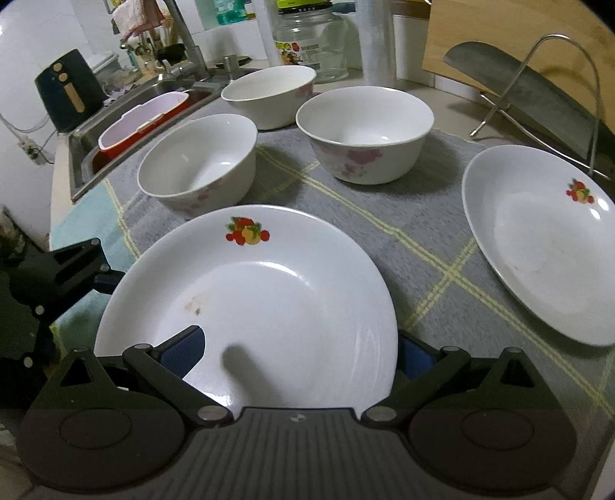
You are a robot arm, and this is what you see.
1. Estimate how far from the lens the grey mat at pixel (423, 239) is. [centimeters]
roughly 18.4 cm
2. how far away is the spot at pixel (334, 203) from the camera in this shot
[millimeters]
roughly 218 mm
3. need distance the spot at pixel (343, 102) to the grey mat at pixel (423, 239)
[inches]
roughly 5.7 in
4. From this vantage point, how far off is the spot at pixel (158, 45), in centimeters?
roughly 71.7 cm
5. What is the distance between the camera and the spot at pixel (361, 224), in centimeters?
roughly 20.2 cm
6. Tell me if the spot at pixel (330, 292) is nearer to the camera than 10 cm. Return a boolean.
false
